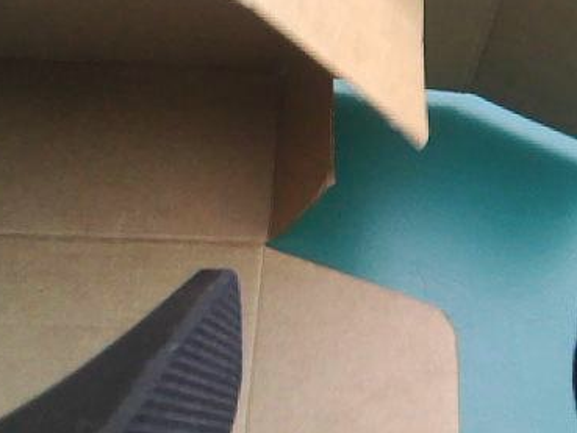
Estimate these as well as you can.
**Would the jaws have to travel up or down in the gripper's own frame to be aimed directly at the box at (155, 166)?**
Down

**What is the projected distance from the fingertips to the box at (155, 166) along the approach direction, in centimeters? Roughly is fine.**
About 26 cm

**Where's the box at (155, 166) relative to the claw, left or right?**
Left

